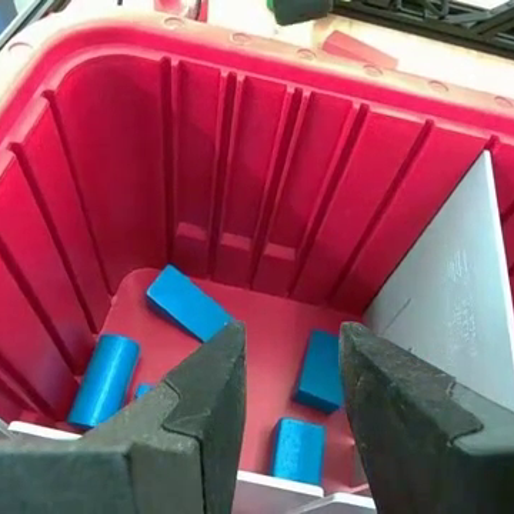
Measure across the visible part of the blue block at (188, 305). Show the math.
Actual size ≈ 3.2 cm
Endpoints: (175, 322), (200, 290)
Size in the image = √((200 − 175)² + (322 − 290)²) = 41 px
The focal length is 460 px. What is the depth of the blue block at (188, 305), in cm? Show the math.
Distance = focal length × actual size / size in the image = 460 × 3.2 / 41 = 35.9 cm
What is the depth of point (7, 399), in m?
0.226
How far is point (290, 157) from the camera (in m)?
0.253
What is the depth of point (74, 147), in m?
0.229
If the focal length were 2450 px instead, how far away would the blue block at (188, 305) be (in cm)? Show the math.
Distance = focal length × actual size / size in the image = 2450 × 3.2 / 41 = 191.2 cm
